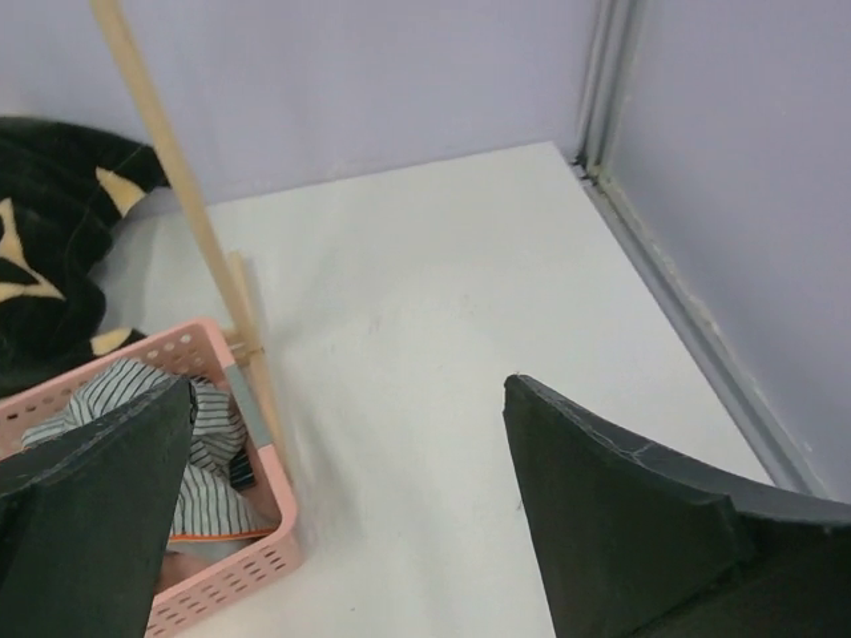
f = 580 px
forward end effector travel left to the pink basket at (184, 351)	21 centimeters
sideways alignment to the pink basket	left 14 centimeters
